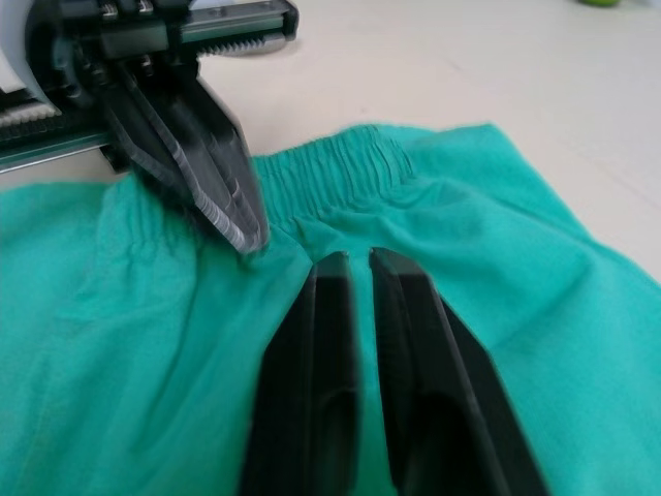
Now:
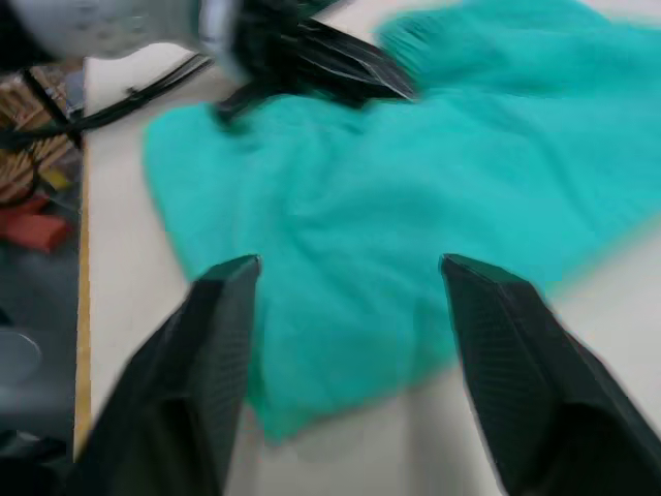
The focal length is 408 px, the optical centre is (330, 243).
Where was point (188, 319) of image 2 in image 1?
on the gripper
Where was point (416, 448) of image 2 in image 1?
out of view
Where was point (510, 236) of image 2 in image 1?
out of view
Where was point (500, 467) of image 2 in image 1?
on the gripper
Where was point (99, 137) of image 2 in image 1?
out of view
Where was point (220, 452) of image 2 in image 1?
on the gripper
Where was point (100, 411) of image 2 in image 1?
on the gripper
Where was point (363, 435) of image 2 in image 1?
out of view
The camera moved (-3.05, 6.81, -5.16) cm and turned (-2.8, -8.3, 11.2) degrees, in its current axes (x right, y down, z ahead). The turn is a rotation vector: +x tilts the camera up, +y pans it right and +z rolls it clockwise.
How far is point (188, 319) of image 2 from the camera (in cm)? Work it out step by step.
Match in image 1: it moves with the camera, so can't triangulate
Depth by eye: about 6.9 cm
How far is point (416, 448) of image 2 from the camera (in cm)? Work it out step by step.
Match in image 1: out of view, so can't triangulate
Depth by eye: about 10.5 cm
